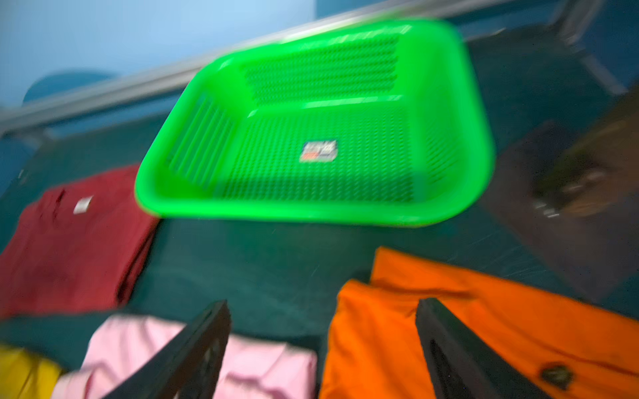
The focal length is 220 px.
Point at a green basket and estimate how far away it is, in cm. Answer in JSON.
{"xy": [333, 126], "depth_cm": 38.0}
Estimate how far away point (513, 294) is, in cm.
21.9
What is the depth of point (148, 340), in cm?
27.7
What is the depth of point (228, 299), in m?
0.283
